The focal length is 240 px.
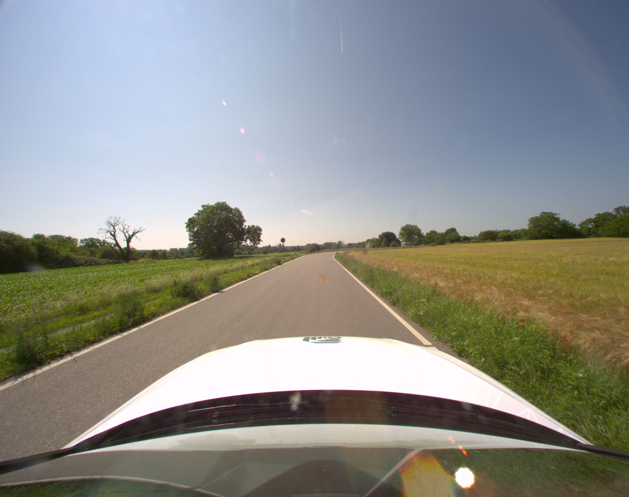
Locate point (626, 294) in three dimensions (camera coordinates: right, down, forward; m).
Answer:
(7.28, 1.09, 5.57)

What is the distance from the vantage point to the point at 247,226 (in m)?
66.0

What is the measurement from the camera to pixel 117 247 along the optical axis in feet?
186

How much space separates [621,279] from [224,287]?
13.9 metres

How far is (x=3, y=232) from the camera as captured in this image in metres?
47.8

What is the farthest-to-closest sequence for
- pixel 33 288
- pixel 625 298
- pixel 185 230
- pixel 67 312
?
pixel 185 230, pixel 33 288, pixel 67 312, pixel 625 298

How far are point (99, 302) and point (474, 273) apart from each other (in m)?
14.9

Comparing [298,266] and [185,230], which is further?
[185,230]

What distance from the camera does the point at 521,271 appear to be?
35.7 ft

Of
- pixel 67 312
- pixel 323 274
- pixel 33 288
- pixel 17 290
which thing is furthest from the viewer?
pixel 33 288

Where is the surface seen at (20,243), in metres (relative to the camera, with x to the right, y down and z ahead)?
(-50.83, -0.60, 40.02)

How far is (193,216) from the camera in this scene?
192ft

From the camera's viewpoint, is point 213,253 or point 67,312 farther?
point 213,253

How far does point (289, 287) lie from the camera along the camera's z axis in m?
9.33

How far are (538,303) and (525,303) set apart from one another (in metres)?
0.22

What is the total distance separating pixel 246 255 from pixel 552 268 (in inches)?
2053

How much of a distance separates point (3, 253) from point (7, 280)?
19712 millimetres

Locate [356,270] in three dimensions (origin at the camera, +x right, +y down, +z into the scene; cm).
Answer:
(224, 139, 1421)

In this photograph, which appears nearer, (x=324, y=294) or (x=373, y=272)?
(x=324, y=294)

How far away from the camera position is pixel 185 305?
6.62m

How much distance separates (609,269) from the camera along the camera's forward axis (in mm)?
9756

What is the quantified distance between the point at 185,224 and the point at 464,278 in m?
64.1

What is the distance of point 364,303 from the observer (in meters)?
6.32
